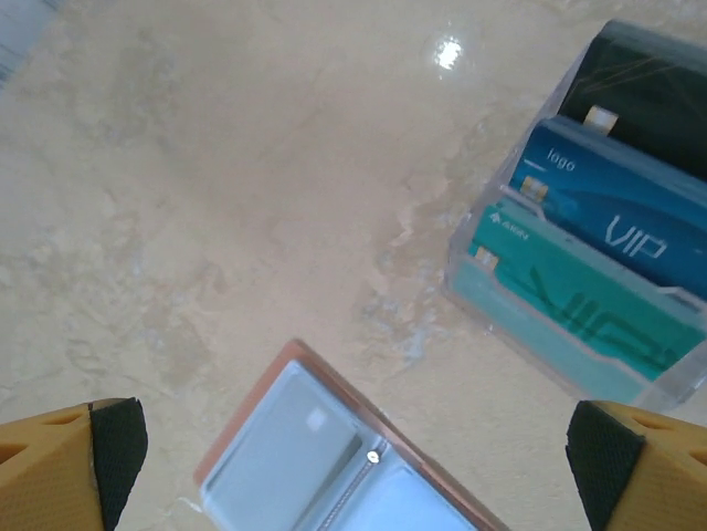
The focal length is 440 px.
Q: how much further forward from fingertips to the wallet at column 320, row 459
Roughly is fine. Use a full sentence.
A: Measured along the approach axis, the fingertips are short of the wallet at column 320, row 459 by 9 cm.
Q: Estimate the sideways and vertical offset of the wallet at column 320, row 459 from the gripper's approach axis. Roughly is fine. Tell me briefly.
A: It's 2 cm to the left and 12 cm down.
